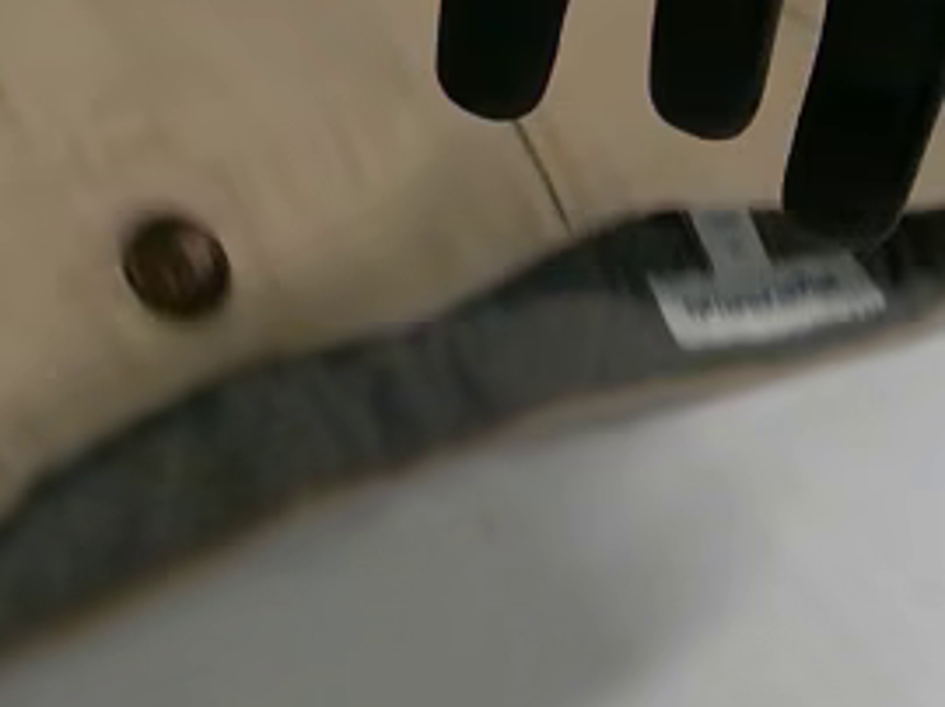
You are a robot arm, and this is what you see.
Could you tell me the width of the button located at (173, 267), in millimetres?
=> Maybe 22 mm.
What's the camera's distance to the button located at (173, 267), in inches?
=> 9.4 in.
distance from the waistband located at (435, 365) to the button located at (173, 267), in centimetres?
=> It comes to 5.0 cm.
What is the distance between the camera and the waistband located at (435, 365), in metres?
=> Somewhere near 0.256 m.
